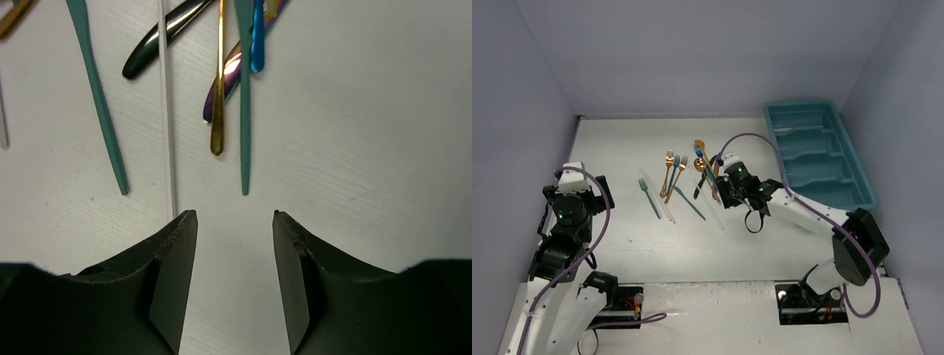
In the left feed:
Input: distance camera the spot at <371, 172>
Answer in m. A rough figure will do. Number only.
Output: 0.23
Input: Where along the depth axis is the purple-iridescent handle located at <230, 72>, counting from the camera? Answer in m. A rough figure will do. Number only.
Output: 0.22
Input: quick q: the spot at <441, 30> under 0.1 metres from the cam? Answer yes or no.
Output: no
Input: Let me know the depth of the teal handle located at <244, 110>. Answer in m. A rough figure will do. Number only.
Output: 0.22
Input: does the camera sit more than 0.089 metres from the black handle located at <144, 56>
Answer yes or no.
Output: yes
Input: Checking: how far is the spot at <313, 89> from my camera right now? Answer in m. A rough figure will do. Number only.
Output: 0.23
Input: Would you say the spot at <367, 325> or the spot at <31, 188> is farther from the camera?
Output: spot at <31, 188>
